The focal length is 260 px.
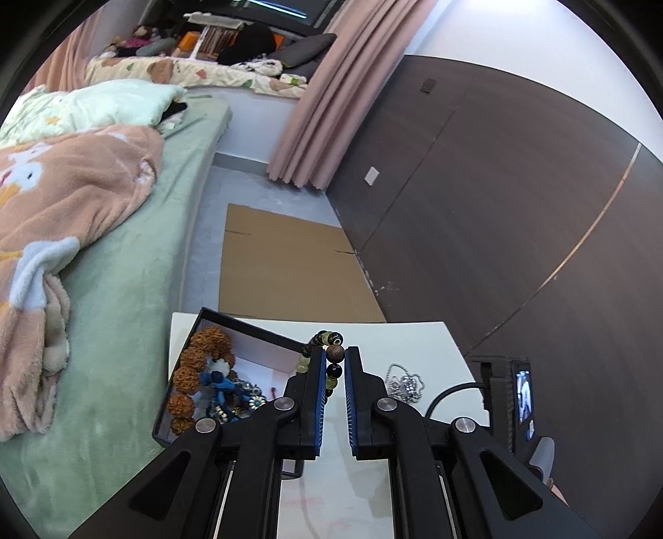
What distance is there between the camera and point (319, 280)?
42.81 inches

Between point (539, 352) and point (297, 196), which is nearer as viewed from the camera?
point (539, 352)

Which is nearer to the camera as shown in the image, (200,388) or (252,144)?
(200,388)

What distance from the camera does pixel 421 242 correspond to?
97.1 centimetres

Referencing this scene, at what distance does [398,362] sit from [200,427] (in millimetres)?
312

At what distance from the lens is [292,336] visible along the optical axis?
0.958 feet

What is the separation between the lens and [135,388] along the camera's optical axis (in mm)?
164

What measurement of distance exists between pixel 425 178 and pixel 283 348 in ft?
3.292

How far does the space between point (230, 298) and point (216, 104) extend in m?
0.949

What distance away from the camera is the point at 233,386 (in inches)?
7.18

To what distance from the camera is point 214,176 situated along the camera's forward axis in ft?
4.258

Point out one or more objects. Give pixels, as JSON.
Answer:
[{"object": "bead bracelet", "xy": [327, 344]}]

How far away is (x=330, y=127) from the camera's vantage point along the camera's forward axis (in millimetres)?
1287

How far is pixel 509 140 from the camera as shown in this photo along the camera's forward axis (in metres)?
0.614

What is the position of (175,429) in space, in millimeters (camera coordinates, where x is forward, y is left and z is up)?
(127, 106, -94)

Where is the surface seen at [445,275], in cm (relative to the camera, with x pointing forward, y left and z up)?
(85.3, -40.0, 4.7)

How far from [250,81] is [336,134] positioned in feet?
2.073
